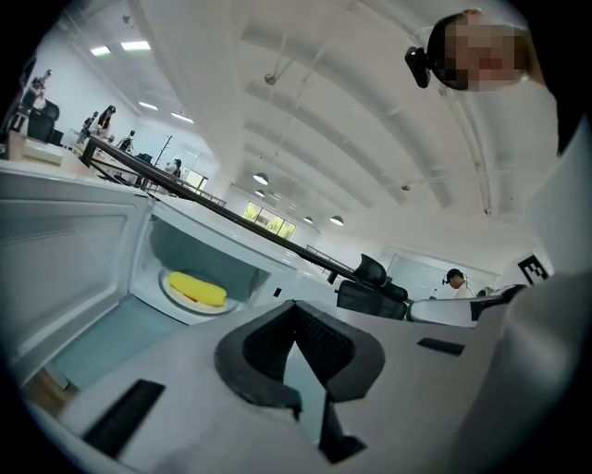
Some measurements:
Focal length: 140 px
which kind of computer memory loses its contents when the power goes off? RAM (volatile memory)
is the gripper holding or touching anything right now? No, the jaws look empty and aren't touching any object.
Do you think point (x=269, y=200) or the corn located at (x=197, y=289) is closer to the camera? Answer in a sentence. Looking at point (x=269, y=200) and the corn located at (x=197, y=289), the camera sits closer to the corn located at (x=197, y=289).
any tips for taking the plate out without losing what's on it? Grip the plate firmly by its rim and keep it level as you slide it out so nothing rolls off.
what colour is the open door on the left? White
